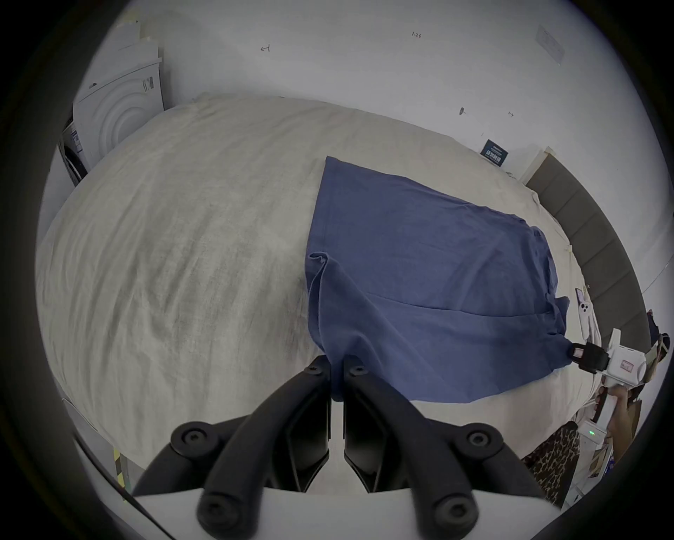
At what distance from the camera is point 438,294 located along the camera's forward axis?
9.30 inches

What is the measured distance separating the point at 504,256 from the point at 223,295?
48.1 cm

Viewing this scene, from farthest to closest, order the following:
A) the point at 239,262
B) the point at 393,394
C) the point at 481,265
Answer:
the point at 481,265, the point at 239,262, the point at 393,394

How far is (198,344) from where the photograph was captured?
0.15 m

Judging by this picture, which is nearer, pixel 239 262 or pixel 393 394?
pixel 393 394

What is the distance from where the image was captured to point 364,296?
204 millimetres

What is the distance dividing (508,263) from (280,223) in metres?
0.43

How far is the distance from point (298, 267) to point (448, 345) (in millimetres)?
201

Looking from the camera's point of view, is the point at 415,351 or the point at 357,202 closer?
the point at 415,351

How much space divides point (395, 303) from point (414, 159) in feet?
1.38

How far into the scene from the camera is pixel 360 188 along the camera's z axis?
0.31 m

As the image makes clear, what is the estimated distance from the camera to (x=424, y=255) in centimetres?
26.3

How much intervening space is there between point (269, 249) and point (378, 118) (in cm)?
76.4

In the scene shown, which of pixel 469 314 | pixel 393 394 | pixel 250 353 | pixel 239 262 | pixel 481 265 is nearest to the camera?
pixel 393 394

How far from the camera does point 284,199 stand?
268 millimetres

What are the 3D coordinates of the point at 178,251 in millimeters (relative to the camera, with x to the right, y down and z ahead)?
(-200, -24, 196)

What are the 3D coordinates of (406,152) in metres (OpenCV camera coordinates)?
(0.188, -0.321, 0.459)

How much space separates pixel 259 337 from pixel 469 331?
0.821 ft

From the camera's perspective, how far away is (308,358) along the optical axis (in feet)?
0.57

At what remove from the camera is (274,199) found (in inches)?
10.44

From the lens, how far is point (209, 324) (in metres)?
0.17

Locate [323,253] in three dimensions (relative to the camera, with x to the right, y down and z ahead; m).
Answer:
(-0.016, -0.020, 0.231)

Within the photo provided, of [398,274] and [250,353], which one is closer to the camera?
[250,353]
